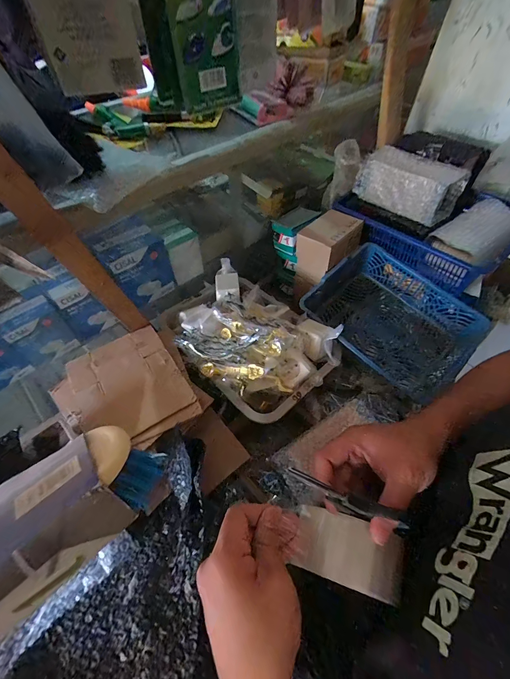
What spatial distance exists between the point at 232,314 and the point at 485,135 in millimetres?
678

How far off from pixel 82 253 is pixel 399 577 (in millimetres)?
497

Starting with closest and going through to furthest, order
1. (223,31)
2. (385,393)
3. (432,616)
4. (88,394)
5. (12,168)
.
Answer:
1. (432,616)
2. (12,168)
3. (223,31)
4. (88,394)
5. (385,393)

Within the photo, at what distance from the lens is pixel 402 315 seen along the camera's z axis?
2.177 feet

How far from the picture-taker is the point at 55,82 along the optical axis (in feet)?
1.083

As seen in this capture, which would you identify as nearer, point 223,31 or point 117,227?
point 223,31

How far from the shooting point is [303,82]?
623 millimetres

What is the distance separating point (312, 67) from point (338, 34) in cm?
10.5

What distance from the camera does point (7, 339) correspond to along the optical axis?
46.3 cm

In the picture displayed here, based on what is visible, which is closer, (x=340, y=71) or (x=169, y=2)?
(x=169, y=2)

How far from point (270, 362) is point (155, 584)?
1.074ft

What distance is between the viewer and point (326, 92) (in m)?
0.730

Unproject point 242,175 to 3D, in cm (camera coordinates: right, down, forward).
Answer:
(-2.8, -38.2, 71.4)

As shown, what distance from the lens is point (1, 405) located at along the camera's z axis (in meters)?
0.597

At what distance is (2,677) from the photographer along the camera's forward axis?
285 mm

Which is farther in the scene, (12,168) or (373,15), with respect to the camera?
(373,15)

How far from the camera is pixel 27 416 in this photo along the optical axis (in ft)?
2.025

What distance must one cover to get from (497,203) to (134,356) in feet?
2.584

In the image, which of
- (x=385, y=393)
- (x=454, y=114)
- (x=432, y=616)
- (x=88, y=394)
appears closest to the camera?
(x=432, y=616)

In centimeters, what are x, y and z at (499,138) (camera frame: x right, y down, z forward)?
(55.0, -45.2, 69.0)

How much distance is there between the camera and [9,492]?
0.177m

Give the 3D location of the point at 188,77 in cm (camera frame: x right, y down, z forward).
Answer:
(-8.6, -33.8, 39.6)

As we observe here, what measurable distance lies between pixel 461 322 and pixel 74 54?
707 millimetres
